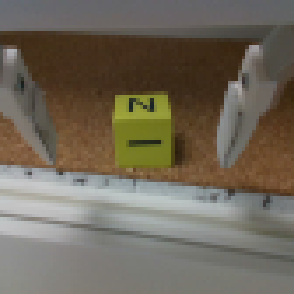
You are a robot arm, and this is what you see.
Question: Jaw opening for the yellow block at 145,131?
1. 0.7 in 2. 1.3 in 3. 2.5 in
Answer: 2.

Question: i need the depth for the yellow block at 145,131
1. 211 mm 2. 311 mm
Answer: 1.

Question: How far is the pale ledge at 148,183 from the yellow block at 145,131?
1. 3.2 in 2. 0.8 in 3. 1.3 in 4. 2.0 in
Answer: 3.

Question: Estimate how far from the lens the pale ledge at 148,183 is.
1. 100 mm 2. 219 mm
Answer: 2.

